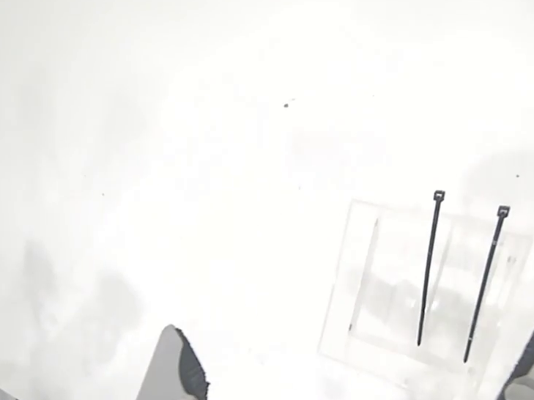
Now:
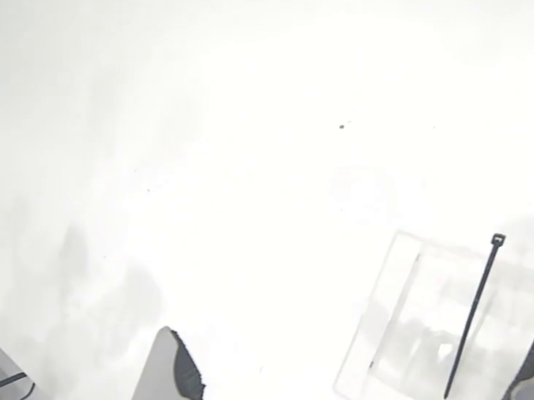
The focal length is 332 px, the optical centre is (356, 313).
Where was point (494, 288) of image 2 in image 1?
[447, 240]
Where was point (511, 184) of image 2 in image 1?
[449, 142]
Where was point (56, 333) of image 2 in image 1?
[37, 352]
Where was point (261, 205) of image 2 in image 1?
[220, 194]
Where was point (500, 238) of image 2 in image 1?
[441, 194]
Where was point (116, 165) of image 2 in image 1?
[62, 173]
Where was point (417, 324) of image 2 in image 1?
[384, 285]
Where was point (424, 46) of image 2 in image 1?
[351, 16]
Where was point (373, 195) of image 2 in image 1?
[326, 169]
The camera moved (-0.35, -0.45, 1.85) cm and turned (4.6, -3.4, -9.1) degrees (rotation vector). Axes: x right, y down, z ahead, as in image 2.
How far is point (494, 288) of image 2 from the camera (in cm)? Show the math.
Same point in image 1: (447, 240)
Lens distortion: small
With the camera's turn undone = (447, 240) rotated by (-4.6, 3.4, 9.1) degrees = (476, 283)
Disparity in x = 476 - 494 = -18 px
Pixels from centre = 476 - 356 = 120 px
Depth = (focal length * move right - pixels from centre * move ahead) / disparity = (332 * (-0.35) - 120 * 1.85) / (-18) = (-116.2 - 222) / (-18) = -338.2 / (-18) = 18.8 cm
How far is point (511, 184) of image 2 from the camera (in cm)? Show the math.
Same point in image 1: (449, 142)
Lens distortion: small
With the camera's turn undone = (449, 142) rotated by (-4.6, 3.4, 9.1) degrees = (490, 189)
Disparity in x = 490 - 511 = -21 px
Pixels from centre = 490 - 356 = 134 px
Depth = (focal length * move right - pixels from centre * move ahead) / disparity = (332 * (-0.35) - 134 * 1.85) / (-21) = (-116.2 - 247.9) / (-21) = -364.1 / (-21) = 17.3 cm
